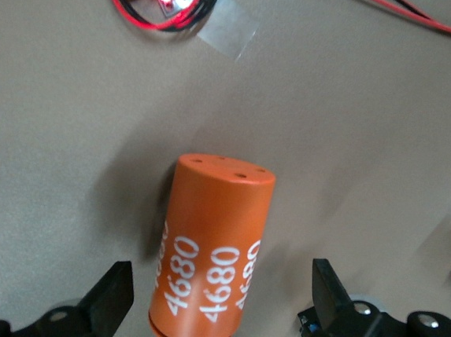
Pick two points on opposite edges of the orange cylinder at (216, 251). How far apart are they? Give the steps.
Physical size ~ 4.3 cm
Edges: (162, 241), (256, 259)
Size in pixels = sqrt((256 - 162)**2 + (259 - 241)**2) = 96 px
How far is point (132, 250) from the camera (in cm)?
15.9
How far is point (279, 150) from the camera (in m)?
0.17
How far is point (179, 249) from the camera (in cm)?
12.8
